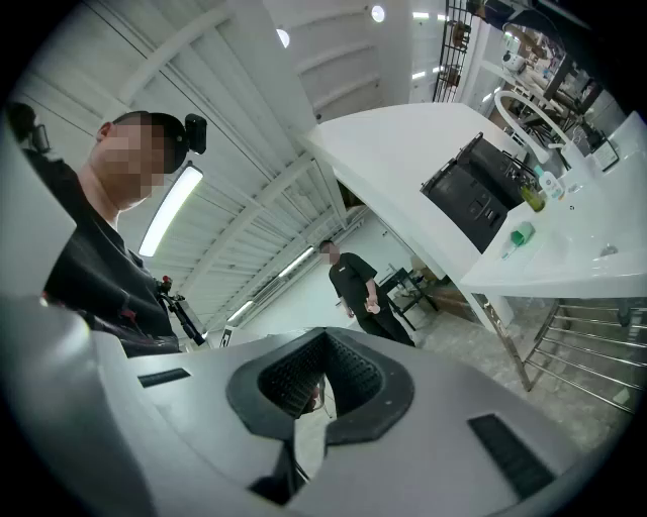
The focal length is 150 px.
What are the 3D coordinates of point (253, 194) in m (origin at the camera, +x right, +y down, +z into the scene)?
(-1.043, -0.859, 2.040)

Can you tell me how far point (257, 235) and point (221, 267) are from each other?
3.284ft

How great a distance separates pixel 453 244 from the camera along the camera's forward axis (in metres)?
0.92

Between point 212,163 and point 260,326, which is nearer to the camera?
point 212,163

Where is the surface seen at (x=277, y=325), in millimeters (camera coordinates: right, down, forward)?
(-1554, 2397, 4648)

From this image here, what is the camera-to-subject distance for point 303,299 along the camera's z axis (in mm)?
4612

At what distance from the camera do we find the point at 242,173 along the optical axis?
167.1cm

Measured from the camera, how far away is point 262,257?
11.541 ft

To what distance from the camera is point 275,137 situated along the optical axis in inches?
61.58

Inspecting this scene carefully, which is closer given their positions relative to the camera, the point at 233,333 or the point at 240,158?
the point at 233,333

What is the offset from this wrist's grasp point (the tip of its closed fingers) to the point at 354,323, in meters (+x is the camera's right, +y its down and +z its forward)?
(0.804, 1.849, 3.753)

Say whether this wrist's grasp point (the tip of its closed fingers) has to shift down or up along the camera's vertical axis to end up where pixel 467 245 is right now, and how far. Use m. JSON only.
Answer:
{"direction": "up", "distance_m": 0.105}

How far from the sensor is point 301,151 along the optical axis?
6.475 ft

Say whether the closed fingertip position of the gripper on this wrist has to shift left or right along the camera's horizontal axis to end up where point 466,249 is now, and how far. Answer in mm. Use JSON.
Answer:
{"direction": "right", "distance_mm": 1039}

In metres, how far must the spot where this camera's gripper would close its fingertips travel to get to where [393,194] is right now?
1.25

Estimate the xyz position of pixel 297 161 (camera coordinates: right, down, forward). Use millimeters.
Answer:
(-387, -1325, 1992)

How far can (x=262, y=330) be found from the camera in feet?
15.55

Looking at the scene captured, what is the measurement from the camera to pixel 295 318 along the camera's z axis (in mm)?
4562

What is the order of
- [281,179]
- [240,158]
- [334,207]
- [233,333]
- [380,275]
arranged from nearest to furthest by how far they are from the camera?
[233,333]
[240,158]
[281,179]
[334,207]
[380,275]

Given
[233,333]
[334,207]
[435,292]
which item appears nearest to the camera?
[233,333]

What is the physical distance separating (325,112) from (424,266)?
19.532 ft

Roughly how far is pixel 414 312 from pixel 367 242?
2.60 meters

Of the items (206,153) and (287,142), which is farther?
(287,142)

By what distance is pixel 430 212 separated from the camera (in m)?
1.00

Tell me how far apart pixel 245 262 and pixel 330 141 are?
2900 millimetres

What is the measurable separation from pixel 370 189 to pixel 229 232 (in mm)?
2054

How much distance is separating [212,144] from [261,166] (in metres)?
0.68
